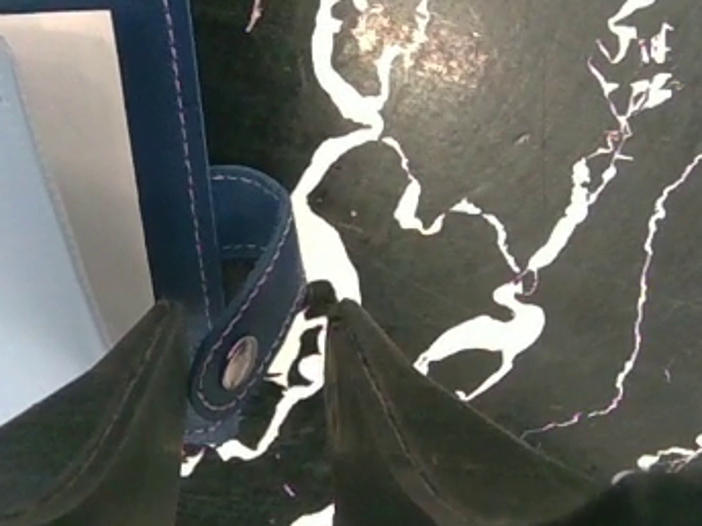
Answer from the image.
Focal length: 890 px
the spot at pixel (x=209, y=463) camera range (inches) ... 8
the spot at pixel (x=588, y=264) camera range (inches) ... 7
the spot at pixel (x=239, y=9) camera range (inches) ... 6
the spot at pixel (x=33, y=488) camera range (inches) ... 3
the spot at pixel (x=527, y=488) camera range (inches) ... 3
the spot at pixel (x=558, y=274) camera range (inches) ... 8
